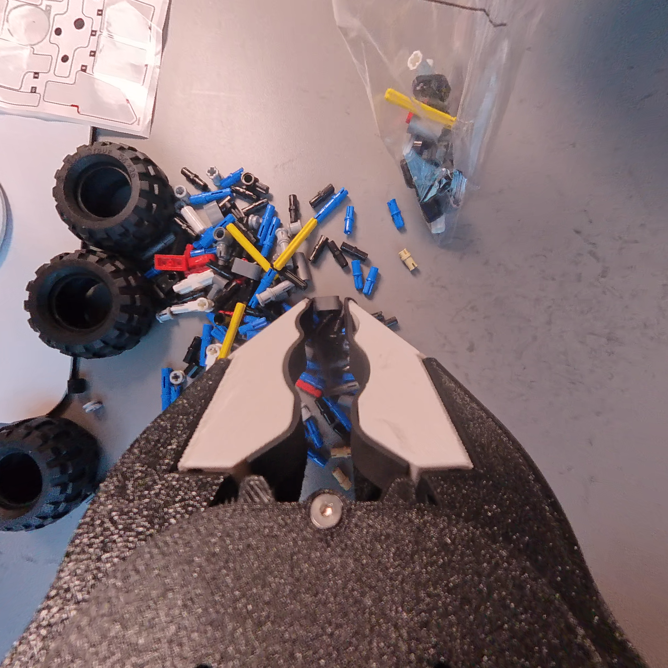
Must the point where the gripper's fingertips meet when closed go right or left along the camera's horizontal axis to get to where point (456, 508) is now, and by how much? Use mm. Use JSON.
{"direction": "right", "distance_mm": 25}

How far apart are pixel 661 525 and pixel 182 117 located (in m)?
0.356

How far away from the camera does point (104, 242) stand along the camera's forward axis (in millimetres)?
144

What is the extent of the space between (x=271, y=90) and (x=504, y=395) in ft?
0.730

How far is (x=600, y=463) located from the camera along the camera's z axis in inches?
6.10

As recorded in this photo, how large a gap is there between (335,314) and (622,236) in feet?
0.550

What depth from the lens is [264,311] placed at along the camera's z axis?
0.507 feet

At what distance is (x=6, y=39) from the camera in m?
0.163

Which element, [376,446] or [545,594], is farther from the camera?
[376,446]

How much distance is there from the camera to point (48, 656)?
38 mm

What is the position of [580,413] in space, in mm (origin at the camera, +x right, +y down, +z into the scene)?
(137, 44, 156)

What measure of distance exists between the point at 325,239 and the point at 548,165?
134mm

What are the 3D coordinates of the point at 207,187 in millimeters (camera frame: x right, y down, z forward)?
(-74, -86, 164)

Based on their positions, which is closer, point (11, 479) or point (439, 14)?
point (439, 14)

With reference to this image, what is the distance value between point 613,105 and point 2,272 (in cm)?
36.3

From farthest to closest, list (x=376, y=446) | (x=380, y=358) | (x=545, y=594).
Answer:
(x=380, y=358) → (x=376, y=446) → (x=545, y=594)

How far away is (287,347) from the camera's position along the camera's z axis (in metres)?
0.102

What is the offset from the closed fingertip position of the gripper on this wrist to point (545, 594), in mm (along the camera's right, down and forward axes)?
(32, 54, -110)

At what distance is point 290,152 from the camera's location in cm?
16.4

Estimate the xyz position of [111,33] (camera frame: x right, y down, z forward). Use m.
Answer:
(-0.130, -0.176, 0.164)

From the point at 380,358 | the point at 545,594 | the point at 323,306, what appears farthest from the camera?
the point at 323,306

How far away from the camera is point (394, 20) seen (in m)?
0.163

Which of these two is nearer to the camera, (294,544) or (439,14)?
(294,544)

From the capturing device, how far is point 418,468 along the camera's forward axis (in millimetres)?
63

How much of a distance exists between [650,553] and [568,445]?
0.071 metres

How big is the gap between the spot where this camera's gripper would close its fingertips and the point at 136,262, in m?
0.117

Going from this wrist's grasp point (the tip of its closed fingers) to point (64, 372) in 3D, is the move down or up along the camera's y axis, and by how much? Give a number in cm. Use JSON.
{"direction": "down", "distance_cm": 3.7}
